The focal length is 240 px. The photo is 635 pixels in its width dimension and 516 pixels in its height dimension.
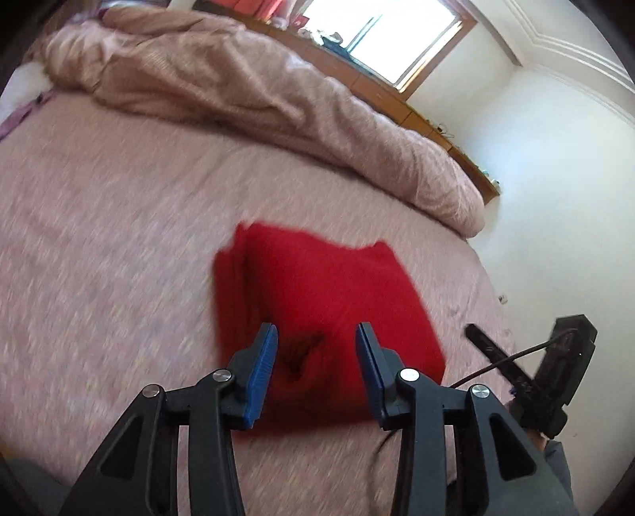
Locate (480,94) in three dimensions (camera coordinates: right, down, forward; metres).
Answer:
(1.935, -2.042, 1.865)

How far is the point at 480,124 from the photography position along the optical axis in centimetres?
196.8

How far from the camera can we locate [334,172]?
55.1 centimetres

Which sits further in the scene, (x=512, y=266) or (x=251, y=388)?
(x=512, y=266)

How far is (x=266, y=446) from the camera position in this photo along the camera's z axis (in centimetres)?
15.9

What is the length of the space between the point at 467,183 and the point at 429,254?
22.56 inches

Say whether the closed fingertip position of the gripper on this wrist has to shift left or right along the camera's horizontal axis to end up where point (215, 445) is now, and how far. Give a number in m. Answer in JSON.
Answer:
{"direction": "left", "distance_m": 0.027}

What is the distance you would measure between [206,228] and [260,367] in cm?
22.7

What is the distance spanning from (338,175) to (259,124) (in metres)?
0.224

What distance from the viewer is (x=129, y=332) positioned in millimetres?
152

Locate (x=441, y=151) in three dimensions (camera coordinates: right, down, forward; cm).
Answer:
(47.8, -44.3, 78.5)

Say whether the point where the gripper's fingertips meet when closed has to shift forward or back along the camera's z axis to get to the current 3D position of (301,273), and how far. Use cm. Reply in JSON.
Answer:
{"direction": "forward", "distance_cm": 7.4}

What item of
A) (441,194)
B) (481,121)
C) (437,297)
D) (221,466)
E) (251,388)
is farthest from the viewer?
(481,121)

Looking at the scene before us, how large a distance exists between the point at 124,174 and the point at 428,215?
83.8 centimetres

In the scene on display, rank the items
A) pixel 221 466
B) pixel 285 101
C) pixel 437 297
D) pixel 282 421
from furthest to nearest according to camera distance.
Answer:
pixel 437 297 > pixel 285 101 > pixel 282 421 > pixel 221 466

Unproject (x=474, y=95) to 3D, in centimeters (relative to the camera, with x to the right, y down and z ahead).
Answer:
(185.9, -202.0, 189.7)

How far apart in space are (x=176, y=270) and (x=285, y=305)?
0.403 feet

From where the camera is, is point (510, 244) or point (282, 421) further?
point (510, 244)

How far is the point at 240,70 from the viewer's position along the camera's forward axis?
13.38 inches

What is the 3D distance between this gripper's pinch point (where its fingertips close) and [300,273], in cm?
8.0

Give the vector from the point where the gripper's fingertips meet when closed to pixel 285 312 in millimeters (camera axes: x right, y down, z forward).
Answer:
(-23, -1, 47)

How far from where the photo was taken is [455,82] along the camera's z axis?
1.852 metres

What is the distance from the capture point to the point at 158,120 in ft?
1.081

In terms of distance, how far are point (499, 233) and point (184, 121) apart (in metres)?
2.223

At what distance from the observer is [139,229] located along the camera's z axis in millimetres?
211

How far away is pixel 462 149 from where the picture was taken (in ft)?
7.187
